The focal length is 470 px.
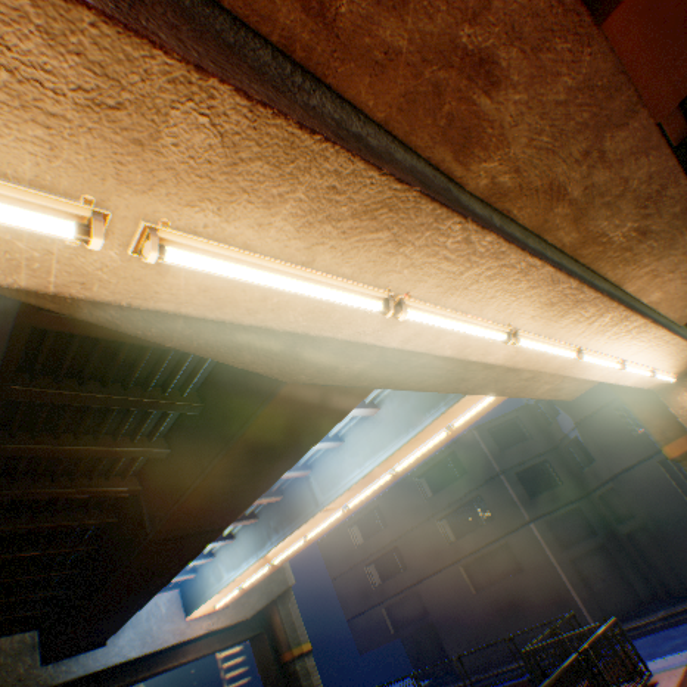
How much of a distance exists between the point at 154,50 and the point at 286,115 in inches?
26.7

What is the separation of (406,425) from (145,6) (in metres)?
11.2

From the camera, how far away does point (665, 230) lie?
22.2 ft

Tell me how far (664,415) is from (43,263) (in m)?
14.3

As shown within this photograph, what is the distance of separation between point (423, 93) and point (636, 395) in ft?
40.2

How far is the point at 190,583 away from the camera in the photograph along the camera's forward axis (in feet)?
64.1

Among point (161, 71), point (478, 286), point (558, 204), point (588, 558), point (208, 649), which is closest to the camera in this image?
point (161, 71)

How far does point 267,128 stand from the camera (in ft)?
8.30

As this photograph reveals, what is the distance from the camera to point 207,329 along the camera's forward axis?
5.00 meters

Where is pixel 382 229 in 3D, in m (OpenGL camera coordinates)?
(0.28, 0.81, -3.46)

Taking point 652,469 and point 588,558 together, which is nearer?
point 652,469

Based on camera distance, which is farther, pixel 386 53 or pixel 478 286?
pixel 478 286

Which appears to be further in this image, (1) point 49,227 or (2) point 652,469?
(2) point 652,469

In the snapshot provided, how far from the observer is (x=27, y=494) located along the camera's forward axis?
380 inches

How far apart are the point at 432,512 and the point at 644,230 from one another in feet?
85.7

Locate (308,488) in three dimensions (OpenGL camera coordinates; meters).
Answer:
(-1.13, -4.74, -14.92)

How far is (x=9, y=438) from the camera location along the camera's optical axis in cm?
849

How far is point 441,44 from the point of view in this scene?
3.56 m

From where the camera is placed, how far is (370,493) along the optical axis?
1518 cm

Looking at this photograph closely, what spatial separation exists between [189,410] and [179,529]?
3482 mm

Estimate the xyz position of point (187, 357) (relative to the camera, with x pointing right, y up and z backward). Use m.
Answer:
(-2.82, -0.28, -8.52)

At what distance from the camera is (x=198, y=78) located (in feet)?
7.26

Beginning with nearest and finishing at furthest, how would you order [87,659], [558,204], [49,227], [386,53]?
[49,227], [386,53], [558,204], [87,659]
